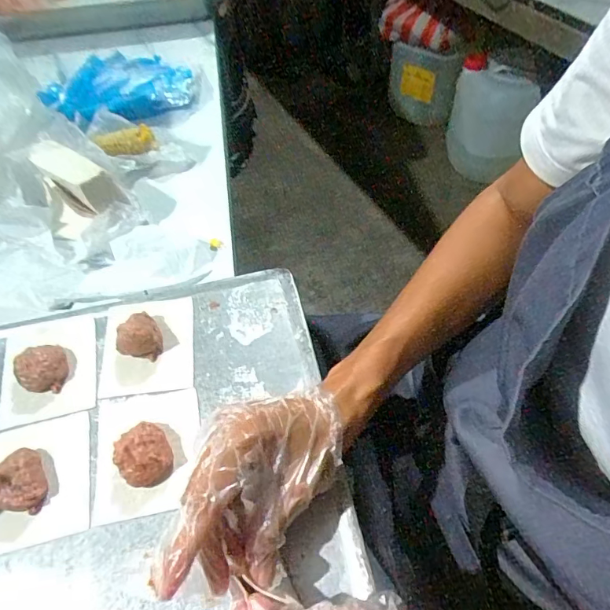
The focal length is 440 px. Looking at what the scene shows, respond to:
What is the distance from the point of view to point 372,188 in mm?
1541

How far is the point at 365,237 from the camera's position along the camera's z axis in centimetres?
140.2

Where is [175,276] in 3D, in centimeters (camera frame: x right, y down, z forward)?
(-11.7, -2.6, 40.1)

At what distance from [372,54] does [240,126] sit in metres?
0.648

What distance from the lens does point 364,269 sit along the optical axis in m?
1.336

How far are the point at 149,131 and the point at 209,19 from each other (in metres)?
0.365

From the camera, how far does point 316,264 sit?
1.327 m

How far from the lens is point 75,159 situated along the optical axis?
1.380 ft

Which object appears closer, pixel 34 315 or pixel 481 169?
pixel 34 315

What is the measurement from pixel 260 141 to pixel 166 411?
1.327 meters

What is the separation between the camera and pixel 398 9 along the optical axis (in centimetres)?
142.9

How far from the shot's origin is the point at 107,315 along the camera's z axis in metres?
0.384

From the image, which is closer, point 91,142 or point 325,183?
point 91,142

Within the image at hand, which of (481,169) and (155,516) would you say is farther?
(481,169)

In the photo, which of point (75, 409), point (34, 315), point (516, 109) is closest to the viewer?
point (75, 409)

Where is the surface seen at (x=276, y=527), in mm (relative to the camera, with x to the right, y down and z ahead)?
(-16, 123, 245)

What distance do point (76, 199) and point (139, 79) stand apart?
23.4cm

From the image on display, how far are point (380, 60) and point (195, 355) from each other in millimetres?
1649

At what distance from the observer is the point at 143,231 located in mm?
417

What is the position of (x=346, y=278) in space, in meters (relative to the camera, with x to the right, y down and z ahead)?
(0.122, -0.078, 1.313)

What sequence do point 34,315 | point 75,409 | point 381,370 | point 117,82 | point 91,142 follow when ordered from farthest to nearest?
point 117,82
point 91,142
point 34,315
point 75,409
point 381,370

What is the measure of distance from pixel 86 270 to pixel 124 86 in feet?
0.911

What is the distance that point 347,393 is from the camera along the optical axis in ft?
0.904
